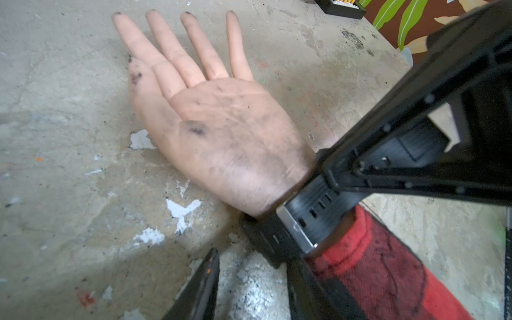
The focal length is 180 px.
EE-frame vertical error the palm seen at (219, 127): 58 mm up
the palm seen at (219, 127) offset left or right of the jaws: 19 mm left
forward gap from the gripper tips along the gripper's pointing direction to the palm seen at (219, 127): 30 mm
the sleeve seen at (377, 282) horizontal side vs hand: right
